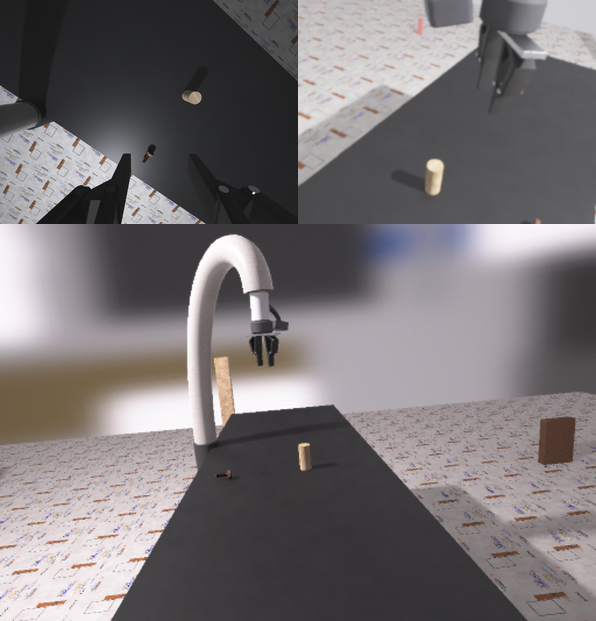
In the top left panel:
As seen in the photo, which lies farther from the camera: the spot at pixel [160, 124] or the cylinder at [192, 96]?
That's the spot at pixel [160, 124].
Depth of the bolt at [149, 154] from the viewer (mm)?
Estimated at 390 mm.
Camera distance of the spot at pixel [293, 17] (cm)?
Around 102.7 cm.
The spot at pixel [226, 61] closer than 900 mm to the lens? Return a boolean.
True
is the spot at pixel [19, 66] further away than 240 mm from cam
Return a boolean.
True
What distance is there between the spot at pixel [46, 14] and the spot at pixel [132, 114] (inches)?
Best guess: 13.6 in.
